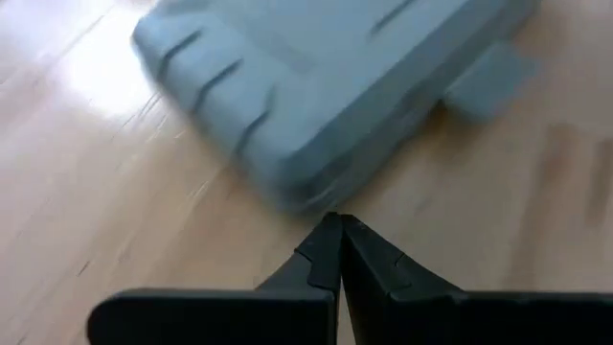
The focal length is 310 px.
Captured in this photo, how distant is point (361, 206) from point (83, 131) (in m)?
0.16

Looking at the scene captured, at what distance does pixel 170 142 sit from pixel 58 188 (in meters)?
0.06

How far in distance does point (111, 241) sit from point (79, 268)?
0.058 feet

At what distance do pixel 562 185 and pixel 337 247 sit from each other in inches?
4.83

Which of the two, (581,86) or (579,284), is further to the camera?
(581,86)

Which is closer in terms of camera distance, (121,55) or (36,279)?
(36,279)

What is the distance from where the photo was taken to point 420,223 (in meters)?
0.14

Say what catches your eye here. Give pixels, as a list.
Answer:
- case (326, 86)

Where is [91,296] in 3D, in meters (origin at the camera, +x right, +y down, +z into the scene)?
(-0.096, 0.053, 0.135)

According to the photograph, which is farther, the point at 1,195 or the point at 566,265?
the point at 1,195

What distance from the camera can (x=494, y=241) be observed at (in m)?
0.13

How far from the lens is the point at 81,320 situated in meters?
0.13

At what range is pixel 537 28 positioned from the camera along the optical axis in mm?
183

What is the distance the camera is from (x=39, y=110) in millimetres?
190

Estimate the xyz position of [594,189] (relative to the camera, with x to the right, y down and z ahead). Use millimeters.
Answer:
(127, 6, 136)

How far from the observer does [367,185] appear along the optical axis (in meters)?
0.15

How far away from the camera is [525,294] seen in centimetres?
3.6

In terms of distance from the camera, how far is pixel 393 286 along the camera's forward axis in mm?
61
